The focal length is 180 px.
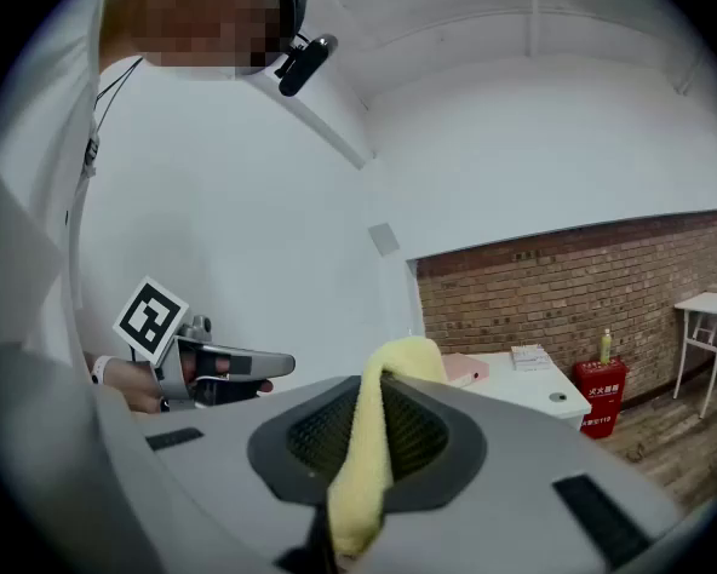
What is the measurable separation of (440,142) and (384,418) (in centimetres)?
158.7

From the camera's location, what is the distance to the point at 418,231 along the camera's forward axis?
117.1 cm

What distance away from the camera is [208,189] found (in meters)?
0.40

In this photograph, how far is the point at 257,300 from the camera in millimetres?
493

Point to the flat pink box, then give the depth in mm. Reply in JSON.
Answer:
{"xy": [468, 369], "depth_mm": 684}

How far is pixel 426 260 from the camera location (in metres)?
1.30

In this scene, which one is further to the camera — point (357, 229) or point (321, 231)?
point (357, 229)

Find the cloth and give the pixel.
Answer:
[361,475]

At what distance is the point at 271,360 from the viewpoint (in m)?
0.18

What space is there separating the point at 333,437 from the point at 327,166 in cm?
111.2

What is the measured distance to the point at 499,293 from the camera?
103.3 centimetres

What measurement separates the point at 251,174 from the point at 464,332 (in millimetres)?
1456

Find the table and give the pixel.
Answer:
(540, 395)

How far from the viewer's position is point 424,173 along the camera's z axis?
1128 millimetres

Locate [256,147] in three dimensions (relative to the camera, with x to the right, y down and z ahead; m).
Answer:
(-0.382, -0.513, 0.532)

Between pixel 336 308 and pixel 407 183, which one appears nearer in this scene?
pixel 336 308

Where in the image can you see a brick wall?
(581, 294)

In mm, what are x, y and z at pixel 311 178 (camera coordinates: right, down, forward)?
(-221, -506, 775)

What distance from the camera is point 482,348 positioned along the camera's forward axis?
108.4 centimetres

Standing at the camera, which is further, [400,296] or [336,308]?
[400,296]

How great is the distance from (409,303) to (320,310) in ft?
2.22
